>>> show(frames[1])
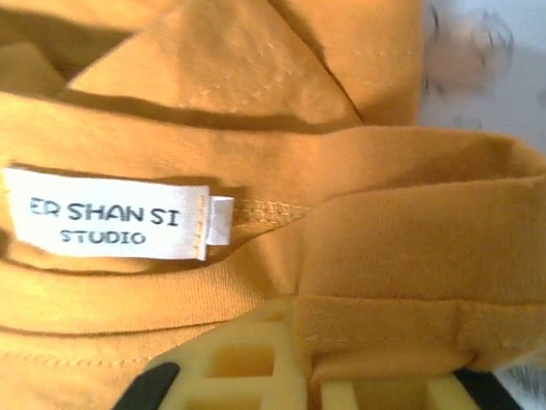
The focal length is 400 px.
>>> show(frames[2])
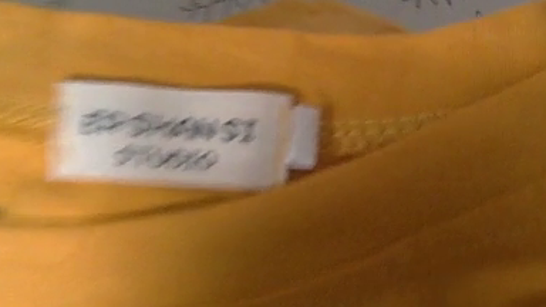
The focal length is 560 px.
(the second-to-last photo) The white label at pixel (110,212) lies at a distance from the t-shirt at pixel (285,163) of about thirty-seven millimetres.
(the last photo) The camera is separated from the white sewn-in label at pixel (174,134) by ninety-nine millimetres.
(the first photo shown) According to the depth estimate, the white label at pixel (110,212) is eighty-one millimetres from the camera.
